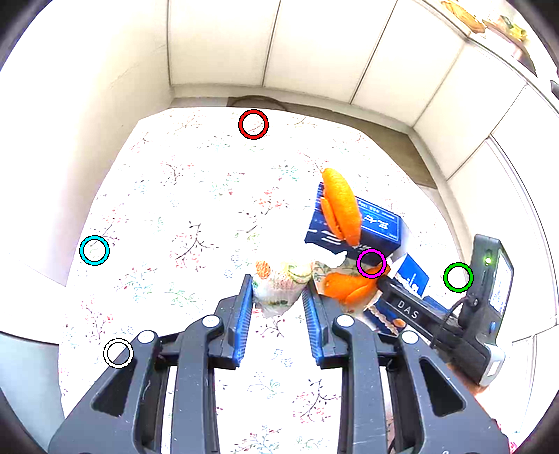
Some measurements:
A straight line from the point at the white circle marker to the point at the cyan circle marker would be 12.3cm long.
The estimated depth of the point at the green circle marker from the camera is 27.6cm.
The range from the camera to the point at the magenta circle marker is 24.8cm.
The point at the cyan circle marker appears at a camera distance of 18.6cm.
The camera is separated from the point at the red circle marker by 31.7cm.
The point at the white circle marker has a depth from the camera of 14.7cm.
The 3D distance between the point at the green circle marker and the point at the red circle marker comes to 44.2cm.
